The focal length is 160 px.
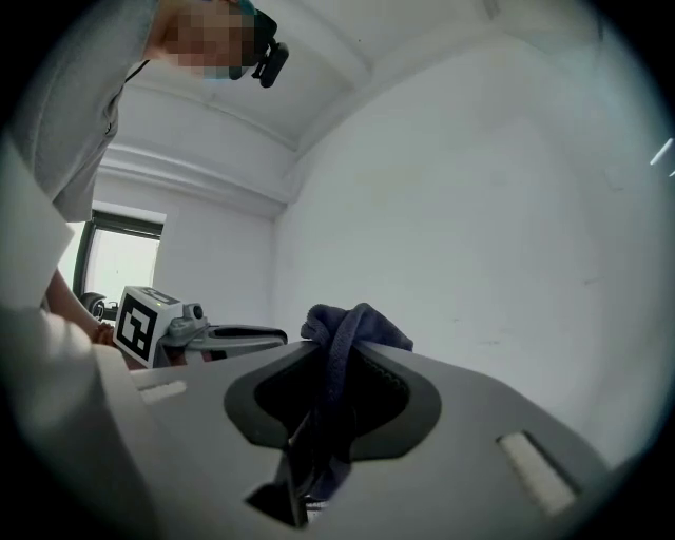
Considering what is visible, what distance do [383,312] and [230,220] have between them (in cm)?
163.7

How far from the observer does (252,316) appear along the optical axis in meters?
1.439

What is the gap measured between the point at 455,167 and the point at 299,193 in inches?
50.51

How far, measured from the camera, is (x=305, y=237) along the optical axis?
47.94 inches

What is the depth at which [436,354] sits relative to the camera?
0.497m

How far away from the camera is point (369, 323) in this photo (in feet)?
0.378

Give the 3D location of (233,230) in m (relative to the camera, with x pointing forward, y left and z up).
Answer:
(1.435, 1.060, 0.358)

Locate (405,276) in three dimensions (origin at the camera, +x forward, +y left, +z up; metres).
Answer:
(0.636, -0.283, -0.047)

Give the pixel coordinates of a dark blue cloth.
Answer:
(353,327)

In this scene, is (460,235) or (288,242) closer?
(460,235)

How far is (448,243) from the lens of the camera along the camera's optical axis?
52.4 cm

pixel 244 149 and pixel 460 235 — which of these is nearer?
pixel 460 235

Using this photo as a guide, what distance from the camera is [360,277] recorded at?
2.633 ft

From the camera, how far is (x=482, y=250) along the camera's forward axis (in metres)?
0.436

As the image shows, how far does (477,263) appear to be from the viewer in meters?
0.446

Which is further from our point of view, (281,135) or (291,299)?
(281,135)

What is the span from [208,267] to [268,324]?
0.816 meters

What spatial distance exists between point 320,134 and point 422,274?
1.668m
